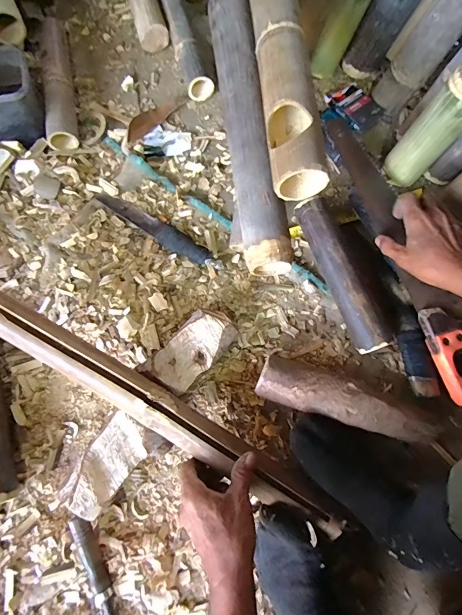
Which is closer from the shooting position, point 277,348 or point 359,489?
point 359,489

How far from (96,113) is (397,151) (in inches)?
22.17

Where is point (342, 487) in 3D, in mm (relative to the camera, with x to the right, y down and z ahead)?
(142, 230, 455)

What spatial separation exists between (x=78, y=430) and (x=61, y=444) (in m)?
0.030

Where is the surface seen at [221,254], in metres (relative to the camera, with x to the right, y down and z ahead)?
(-0.016, -0.092, 0.617)

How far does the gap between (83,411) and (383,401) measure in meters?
0.447

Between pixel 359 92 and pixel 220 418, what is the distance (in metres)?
0.644

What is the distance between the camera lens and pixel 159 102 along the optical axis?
711 mm

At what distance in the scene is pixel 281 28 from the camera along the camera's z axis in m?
0.426

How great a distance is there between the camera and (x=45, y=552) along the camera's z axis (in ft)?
1.602

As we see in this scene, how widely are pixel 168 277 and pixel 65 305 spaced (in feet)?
0.569

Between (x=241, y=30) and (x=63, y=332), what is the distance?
46.4 cm

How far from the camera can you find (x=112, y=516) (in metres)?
0.515

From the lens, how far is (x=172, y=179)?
673mm

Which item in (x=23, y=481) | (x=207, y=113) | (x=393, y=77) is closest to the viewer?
(x=23, y=481)

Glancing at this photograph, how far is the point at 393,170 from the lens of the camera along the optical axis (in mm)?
622

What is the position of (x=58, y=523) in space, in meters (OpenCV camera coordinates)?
(-0.244, 0.306, 0.504)

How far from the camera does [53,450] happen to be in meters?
0.531

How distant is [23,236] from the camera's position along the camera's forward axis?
2.064ft

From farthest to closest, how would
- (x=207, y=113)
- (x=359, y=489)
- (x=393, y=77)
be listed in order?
(x=207, y=113) > (x=393, y=77) > (x=359, y=489)

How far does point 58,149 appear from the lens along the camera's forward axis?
26.13 inches

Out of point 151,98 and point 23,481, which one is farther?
point 151,98

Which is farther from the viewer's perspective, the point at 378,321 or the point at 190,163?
the point at 190,163
